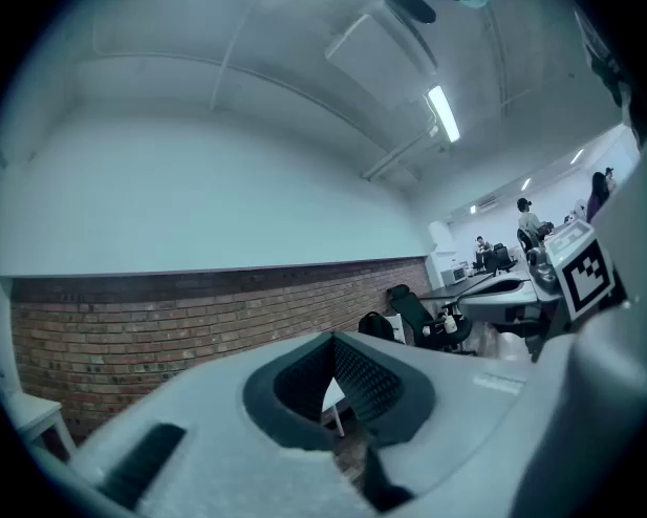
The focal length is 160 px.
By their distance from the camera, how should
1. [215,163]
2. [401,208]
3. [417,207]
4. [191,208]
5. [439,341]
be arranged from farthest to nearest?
[417,207], [401,208], [439,341], [215,163], [191,208]

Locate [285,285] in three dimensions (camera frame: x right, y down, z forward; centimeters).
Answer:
(-28.9, 20.6, 118.9)

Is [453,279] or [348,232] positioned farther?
[453,279]

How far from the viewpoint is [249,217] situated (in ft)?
3.356

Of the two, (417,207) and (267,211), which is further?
(417,207)

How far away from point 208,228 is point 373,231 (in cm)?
174.3

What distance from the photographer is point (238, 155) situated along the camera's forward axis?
109.7 centimetres

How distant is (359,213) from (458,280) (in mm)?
2016

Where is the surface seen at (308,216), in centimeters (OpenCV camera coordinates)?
(-12.9, -37.3, 135.6)

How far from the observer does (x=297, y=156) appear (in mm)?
1516

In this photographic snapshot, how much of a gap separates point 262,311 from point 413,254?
2.557 m

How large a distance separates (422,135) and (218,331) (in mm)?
2905

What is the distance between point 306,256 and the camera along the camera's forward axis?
121.5 cm

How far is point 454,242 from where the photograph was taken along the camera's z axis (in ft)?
13.078

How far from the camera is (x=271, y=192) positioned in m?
1.189

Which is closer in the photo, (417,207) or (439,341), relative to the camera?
(439,341)

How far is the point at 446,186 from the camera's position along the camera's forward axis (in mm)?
2667

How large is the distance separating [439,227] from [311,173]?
415.5 centimetres

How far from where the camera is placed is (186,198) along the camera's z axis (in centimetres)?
78.6

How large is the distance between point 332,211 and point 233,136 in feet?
3.920

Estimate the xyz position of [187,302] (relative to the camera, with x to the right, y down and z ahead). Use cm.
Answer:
(-81.3, 26.2, 76.4)

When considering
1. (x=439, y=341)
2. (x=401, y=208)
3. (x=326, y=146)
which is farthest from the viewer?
(x=401, y=208)

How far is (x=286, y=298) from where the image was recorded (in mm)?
1162
